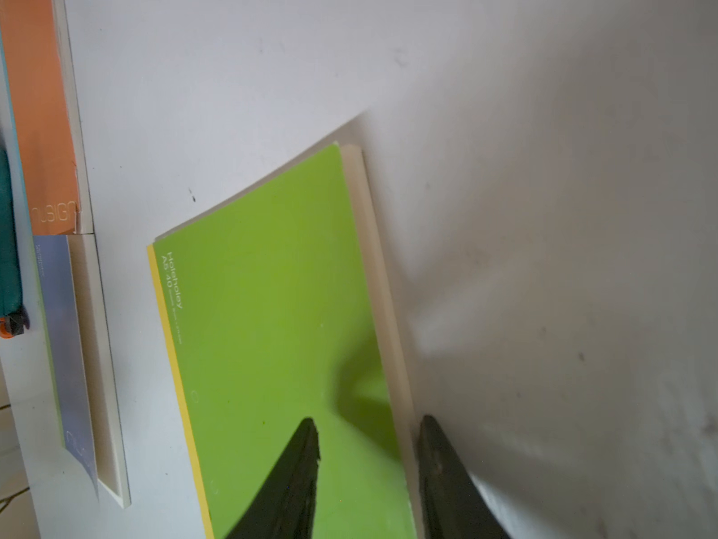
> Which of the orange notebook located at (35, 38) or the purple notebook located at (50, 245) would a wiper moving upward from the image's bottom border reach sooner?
the purple notebook
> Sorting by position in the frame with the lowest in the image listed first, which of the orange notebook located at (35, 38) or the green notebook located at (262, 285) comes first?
the green notebook
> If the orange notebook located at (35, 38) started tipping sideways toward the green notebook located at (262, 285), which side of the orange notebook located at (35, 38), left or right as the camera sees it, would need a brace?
right
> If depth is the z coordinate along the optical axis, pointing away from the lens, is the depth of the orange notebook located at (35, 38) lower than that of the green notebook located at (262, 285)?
no
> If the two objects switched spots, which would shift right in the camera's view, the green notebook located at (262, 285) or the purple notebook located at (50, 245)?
the purple notebook
